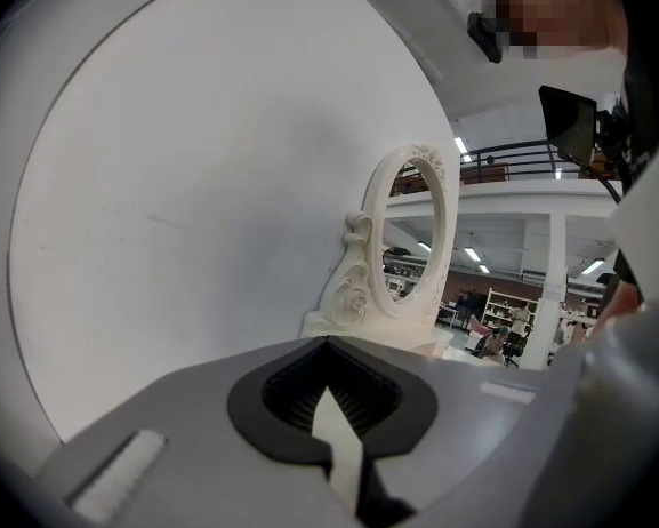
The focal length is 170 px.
- farther from viewpoint pixel 410,158 vs pixel 268,150: pixel 410,158
- pixel 375,103 depth estimate (mm): 454
- camera range gap pixel 400,311 over pixel 379,239 (mm): 123
- depth at pixel 396,383 (mm): 62
- pixel 434,270 distance from lens (mm): 738
